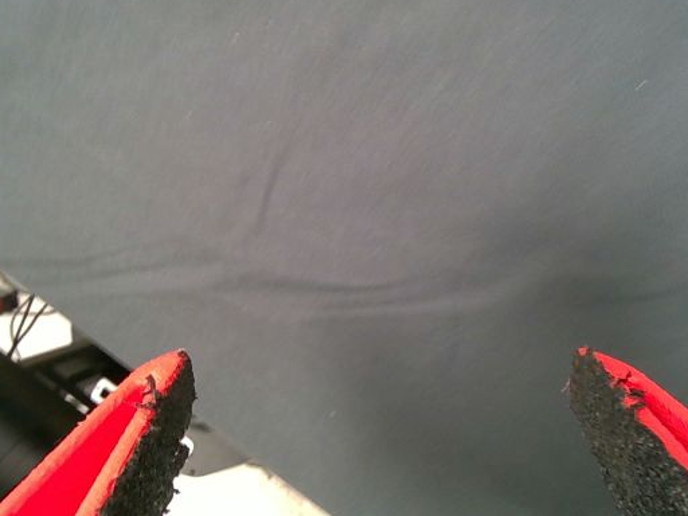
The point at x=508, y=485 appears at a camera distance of 0.18 m.
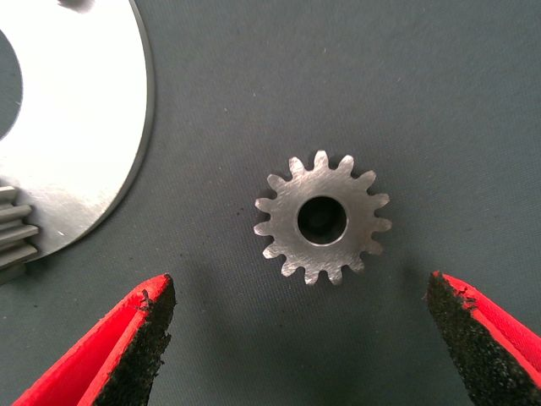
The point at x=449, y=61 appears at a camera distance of 0.12 m.
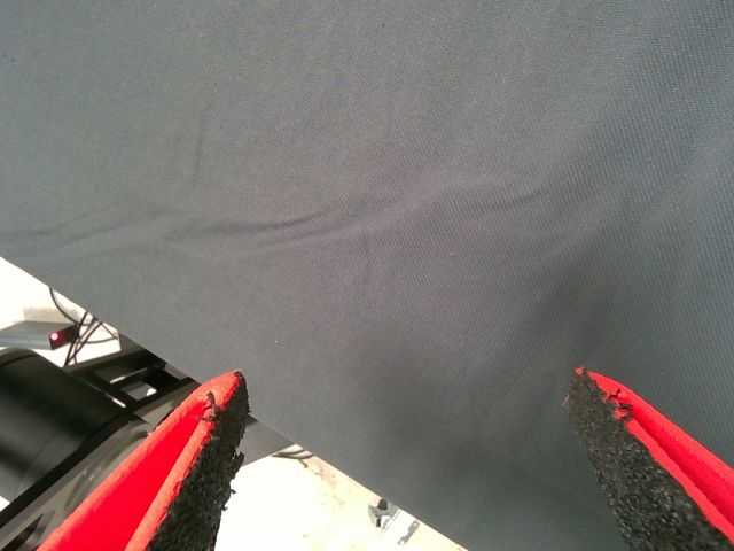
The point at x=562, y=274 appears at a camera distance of 0.15 m.
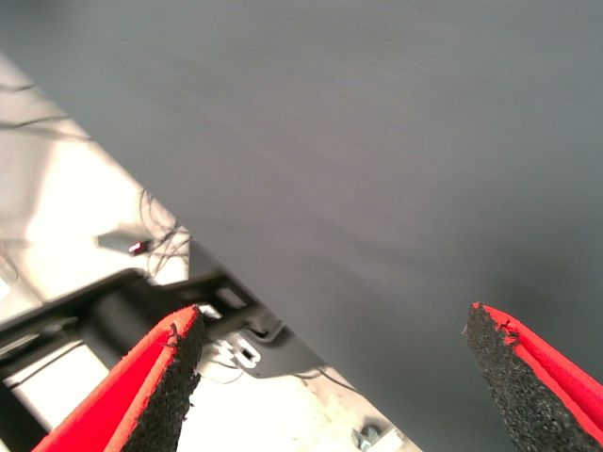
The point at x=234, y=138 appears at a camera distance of 0.19 m.
